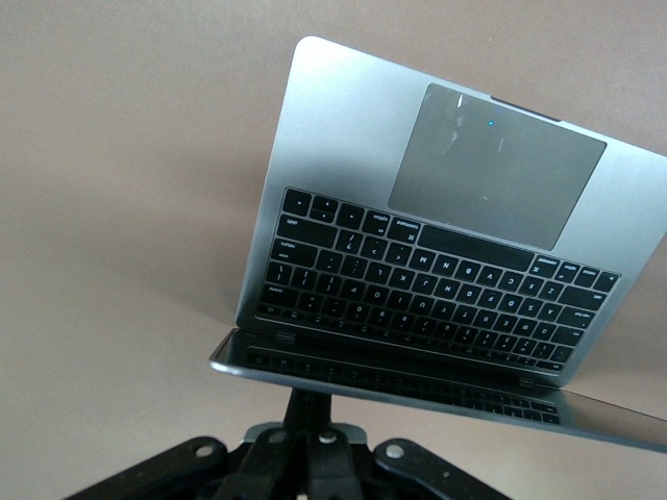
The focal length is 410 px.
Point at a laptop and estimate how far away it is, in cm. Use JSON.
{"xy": [452, 240], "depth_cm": 29.5}
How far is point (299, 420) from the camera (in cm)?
13.1
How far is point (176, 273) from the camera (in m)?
0.295
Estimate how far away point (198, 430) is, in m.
0.359
